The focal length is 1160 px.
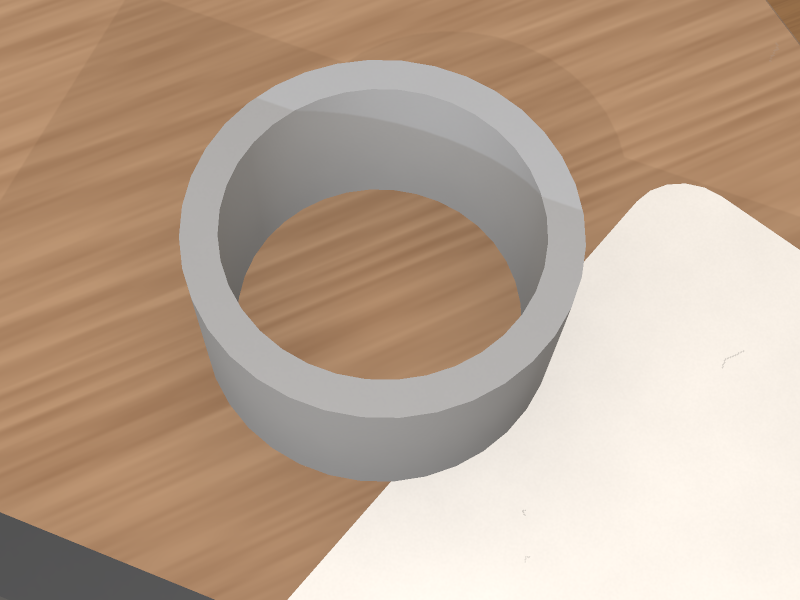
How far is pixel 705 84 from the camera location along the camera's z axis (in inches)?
13.64

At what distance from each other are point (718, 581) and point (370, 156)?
0.140 meters

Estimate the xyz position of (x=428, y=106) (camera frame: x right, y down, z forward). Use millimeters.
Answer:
(7, -48, 287)

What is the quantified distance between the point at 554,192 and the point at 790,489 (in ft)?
0.323

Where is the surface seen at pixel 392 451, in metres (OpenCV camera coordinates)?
(-0.002, 0.035, 0.269)

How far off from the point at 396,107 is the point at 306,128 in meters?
0.023

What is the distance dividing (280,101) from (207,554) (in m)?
0.111

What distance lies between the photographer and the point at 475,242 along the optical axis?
1.054ft

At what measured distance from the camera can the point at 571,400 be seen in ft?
0.990

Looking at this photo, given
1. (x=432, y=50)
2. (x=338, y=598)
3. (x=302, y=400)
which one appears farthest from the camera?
(x=432, y=50)

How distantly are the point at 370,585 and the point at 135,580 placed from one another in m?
0.175

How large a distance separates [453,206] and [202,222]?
0.274 ft

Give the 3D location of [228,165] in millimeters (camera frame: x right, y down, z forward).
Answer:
(-40, -32, 273)

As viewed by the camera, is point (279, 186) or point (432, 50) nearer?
point (279, 186)

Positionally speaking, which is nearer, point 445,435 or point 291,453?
point 445,435

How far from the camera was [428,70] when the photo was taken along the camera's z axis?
28.6cm

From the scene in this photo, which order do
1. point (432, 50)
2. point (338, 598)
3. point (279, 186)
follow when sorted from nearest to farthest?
point (338, 598), point (279, 186), point (432, 50)

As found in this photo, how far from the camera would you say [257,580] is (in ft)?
0.919

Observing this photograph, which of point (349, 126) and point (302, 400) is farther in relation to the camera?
point (349, 126)

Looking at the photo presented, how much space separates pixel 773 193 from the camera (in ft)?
1.086

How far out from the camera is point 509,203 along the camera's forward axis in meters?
0.297

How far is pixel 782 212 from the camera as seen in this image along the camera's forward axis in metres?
0.329

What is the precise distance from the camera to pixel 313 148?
0.299m
